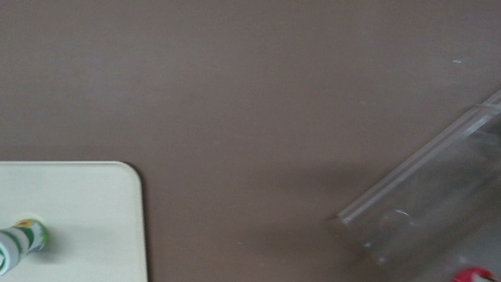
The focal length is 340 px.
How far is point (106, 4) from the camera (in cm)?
42.3
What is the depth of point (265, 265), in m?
0.488
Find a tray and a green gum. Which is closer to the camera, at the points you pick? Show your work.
Tray: pixel (85, 201), depth ≈ 47.9 cm
Green gum: pixel (6, 247), depth ≈ 41.4 cm
Depths: 41.4 < 47.9
Answer: green gum
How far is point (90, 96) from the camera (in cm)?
44.8
